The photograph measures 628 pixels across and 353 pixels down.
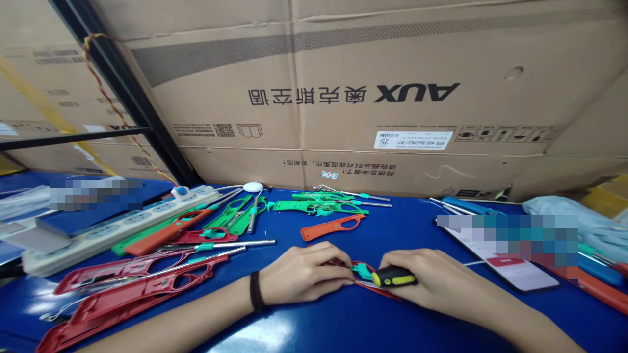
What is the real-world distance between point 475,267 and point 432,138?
0.31m

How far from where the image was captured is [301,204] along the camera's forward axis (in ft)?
1.28

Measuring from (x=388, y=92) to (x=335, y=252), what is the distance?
36.1cm

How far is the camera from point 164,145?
1.397 feet

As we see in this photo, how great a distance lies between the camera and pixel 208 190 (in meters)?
0.43

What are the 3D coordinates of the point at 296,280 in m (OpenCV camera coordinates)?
(-0.027, 0.161, 0.184)

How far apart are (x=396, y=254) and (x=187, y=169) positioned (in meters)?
0.61

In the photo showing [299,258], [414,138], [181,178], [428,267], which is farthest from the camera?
[181,178]

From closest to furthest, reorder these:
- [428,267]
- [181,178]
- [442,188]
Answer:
[428,267] → [442,188] → [181,178]

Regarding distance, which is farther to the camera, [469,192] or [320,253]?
[469,192]

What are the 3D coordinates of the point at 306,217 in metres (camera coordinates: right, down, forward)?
(-0.030, 0.124, 0.362)

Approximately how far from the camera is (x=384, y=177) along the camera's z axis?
0.41 metres

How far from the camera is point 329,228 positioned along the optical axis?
32.7cm

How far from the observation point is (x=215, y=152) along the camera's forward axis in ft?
1.44

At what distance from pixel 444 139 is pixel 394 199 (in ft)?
0.73

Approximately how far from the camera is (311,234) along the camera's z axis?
0.31 meters

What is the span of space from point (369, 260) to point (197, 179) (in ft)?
1.90

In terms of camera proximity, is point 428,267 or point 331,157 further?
point 331,157

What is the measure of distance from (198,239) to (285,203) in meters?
0.19

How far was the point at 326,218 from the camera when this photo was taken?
359 millimetres

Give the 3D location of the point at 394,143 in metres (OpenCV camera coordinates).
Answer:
(0.165, -0.095, 0.343)

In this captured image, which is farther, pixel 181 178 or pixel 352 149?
pixel 181 178

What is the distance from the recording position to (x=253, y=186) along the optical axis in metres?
0.48
